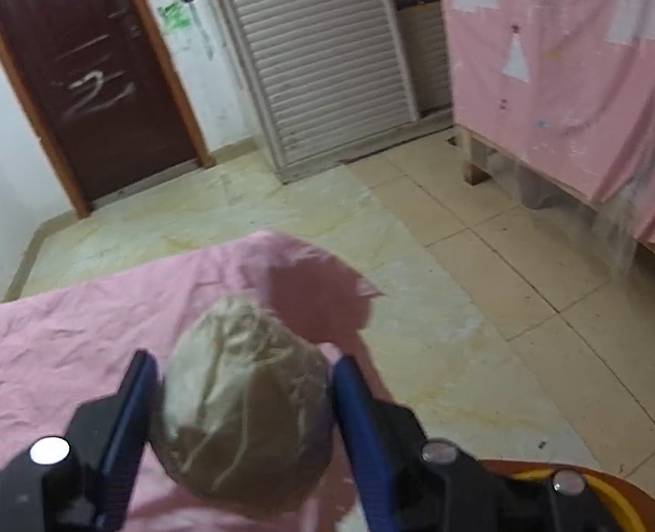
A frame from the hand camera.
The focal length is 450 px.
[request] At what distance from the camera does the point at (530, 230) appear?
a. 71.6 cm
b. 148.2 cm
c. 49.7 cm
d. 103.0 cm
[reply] b
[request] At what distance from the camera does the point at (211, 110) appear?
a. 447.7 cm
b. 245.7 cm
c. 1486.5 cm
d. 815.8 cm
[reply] b
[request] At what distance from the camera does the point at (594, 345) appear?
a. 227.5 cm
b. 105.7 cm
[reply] b
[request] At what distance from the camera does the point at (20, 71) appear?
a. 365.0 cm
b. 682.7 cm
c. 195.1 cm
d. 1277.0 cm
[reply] c
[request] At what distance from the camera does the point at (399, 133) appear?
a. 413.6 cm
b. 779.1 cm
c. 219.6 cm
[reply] c
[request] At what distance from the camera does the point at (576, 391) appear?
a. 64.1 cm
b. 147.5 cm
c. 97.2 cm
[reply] c
